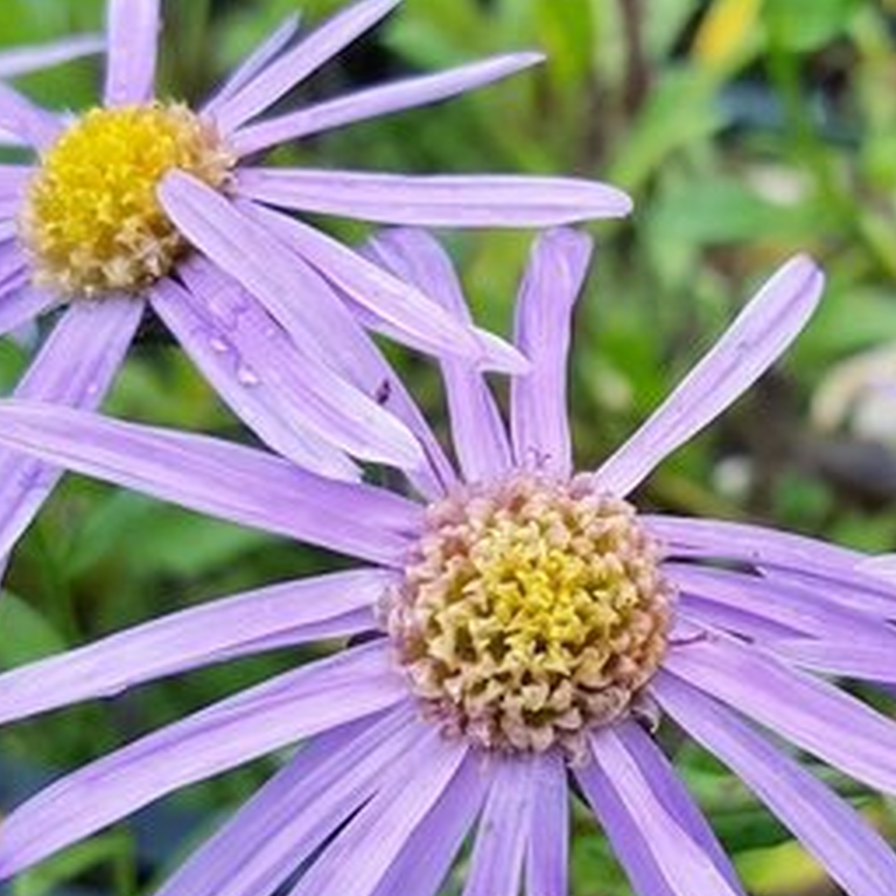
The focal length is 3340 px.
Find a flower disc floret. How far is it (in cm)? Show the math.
Location: (530, 614)
Endpoints: (421, 701), (642, 526)
Size in the image = sqrt((642 - 421)**2 + (701 - 526)**2) = 282 px
Real size ~ 1.1 cm
Depth = focal length * real size / size in the image = 3340 * 1.1 / 282 = 13.0 cm
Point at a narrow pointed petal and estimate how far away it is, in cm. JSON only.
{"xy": [204, 477], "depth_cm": 13.1}
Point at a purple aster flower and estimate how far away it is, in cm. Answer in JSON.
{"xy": [495, 726], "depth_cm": 13.4}
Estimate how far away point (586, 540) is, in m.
0.136
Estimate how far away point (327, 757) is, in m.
0.133
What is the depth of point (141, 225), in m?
0.141
